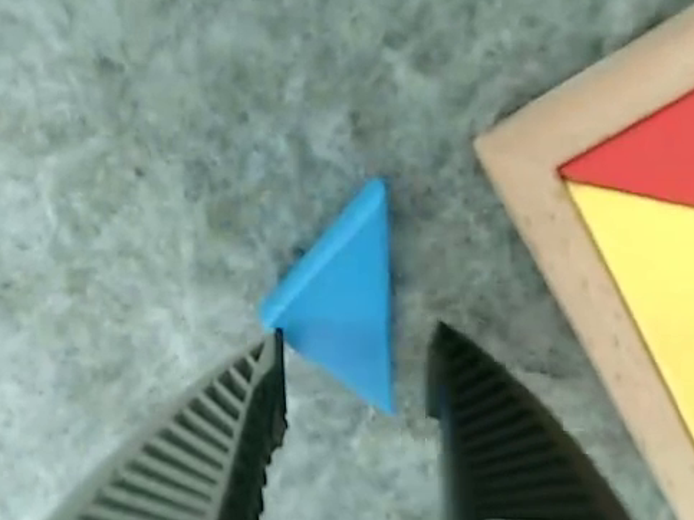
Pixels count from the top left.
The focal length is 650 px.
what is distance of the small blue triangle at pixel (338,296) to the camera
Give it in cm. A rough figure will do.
11 cm, roughly.
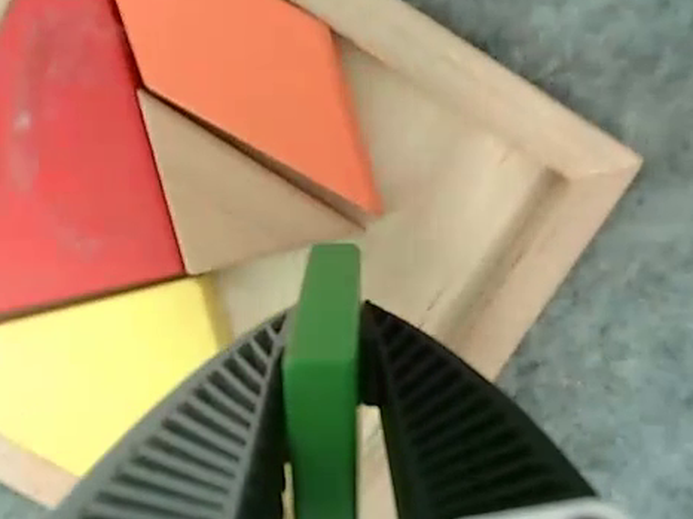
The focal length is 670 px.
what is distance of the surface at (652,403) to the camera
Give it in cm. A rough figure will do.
13 cm, roughly.
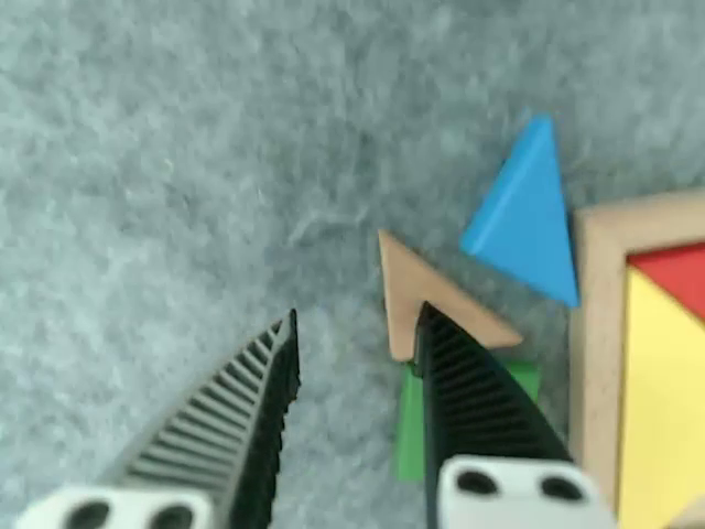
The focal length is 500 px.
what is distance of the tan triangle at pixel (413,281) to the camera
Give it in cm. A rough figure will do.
12 cm, roughly.
